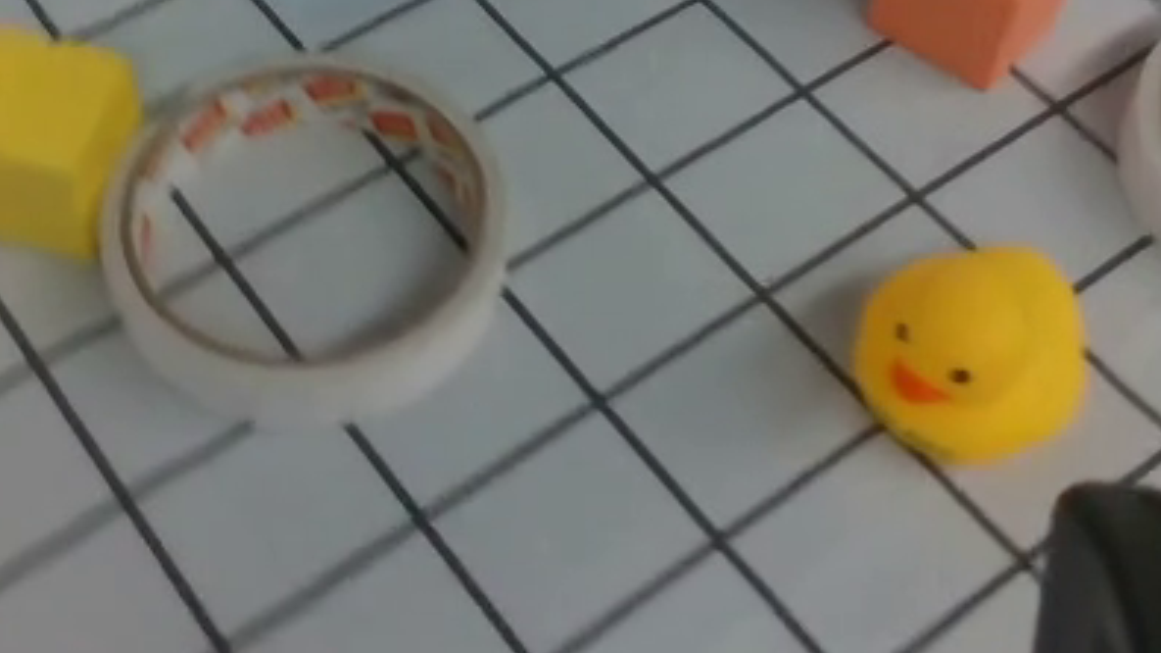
To bring the yellow duck into the middle of the view after focusing on the yellow cube at pixel [30, 127], should I tell the operator to pan left or right?
right
A caption banner slides in from one edge of the photo. From which edge, bottom or top, must it come to cover the yellow cube at pixel [30, 127] before the yellow duck?
top
Drawing a vertical divider line midway between the yellow cube at pixel [30, 127] and the yellow duck, which side of it is the yellow cube at pixel [30, 127] on, right or left?
left
